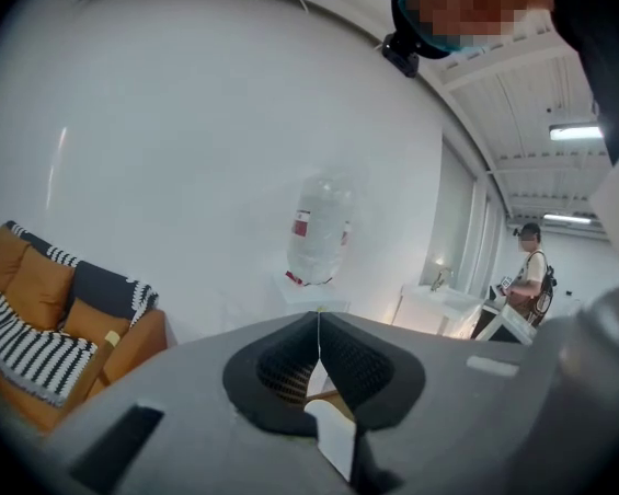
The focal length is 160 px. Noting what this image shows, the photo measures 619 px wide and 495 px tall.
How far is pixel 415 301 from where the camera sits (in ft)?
3.695

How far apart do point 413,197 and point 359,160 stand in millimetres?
580

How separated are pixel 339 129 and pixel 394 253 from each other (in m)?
0.929

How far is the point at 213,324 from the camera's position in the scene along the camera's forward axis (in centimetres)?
78.1

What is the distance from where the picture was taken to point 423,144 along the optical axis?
1088 millimetres

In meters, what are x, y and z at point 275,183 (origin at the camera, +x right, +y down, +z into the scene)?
(-0.169, -0.312, 0.763)

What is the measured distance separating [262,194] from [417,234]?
48.59 inches

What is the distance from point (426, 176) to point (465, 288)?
2154mm

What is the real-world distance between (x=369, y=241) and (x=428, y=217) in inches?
29.25

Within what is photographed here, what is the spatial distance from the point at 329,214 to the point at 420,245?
1.083 m

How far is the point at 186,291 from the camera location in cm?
71.1

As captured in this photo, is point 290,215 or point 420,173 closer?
point 290,215

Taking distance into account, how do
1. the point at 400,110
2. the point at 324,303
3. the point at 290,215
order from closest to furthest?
the point at 324,303 → the point at 290,215 → the point at 400,110

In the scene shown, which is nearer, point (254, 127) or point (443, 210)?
point (254, 127)

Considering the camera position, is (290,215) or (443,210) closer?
(290,215)

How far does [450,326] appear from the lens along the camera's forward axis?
872mm

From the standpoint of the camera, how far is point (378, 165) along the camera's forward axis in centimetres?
95.1

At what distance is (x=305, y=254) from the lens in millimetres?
640

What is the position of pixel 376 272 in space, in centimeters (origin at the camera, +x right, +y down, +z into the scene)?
(46.2, 17.7, 109.5)

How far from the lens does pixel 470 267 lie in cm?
199.3

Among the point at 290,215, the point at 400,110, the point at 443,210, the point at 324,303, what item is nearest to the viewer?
the point at 324,303

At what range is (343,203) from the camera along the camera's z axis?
644mm

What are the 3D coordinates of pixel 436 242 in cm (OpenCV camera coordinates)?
(145.8, -3.3, 160.5)
